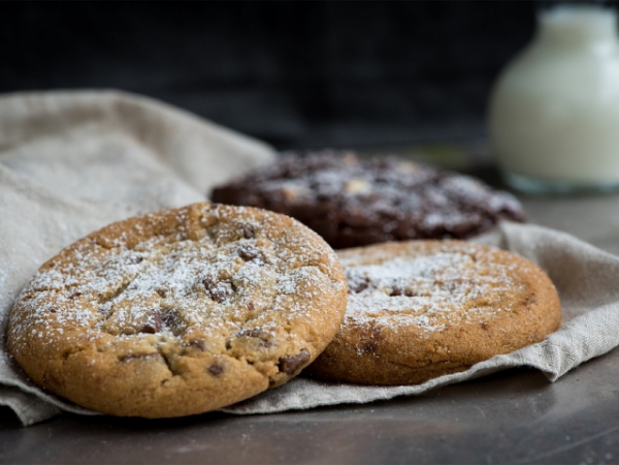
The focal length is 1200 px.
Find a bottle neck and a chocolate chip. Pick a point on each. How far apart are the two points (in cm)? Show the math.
Bottle neck: pixel (577, 25), depth ≈ 53.3 cm
Chocolate chip: pixel (139, 357), depth ≈ 30.2 cm
Difference across the image ≈ 20.4 cm
Depth difference = 53.3 - 30.2 = 23.1 cm
Straight-line distance = sqrt(difference across the image^2 + depth difference^2) = sqrt(20.4^2 + 23.1^2) = 30.8 cm
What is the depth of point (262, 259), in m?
0.333
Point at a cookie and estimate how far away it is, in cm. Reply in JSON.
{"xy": [178, 312], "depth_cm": 31.5}
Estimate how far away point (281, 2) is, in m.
0.660
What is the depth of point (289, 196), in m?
0.455
